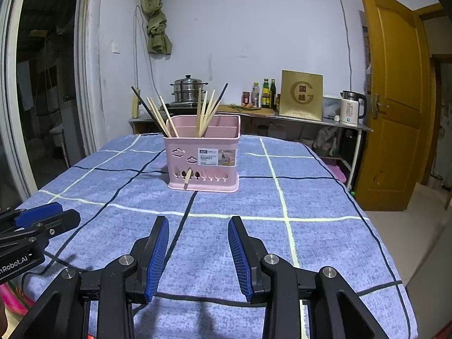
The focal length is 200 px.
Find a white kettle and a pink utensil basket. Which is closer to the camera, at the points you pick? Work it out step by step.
White kettle: pixel (349, 113), depth ≈ 100.0 cm
Pink utensil basket: pixel (211, 155), depth ≈ 37.2 cm
Comparison: 37.2 < 100.0
Closer: pink utensil basket
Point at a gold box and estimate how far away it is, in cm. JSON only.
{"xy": [301, 89], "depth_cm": 106.5}
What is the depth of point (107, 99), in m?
1.24
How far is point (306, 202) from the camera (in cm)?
33.0
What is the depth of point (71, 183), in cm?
45.0
